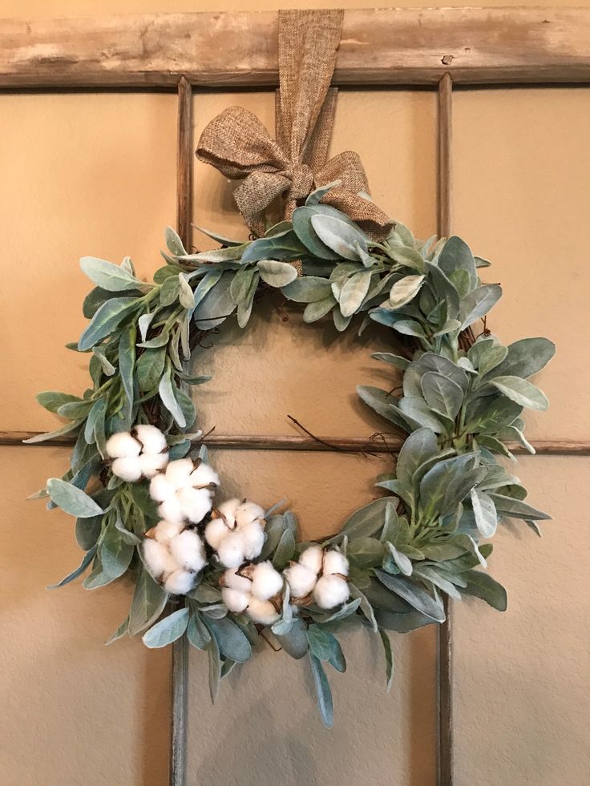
Relative to the camera, the green leaf near x=322, y=691 sits at a depth of 71.8 cm.
The camera is separated from point x=3, y=421 by 80.4 cm.
The burlap ribbon sits 74.6 cm from the camera.
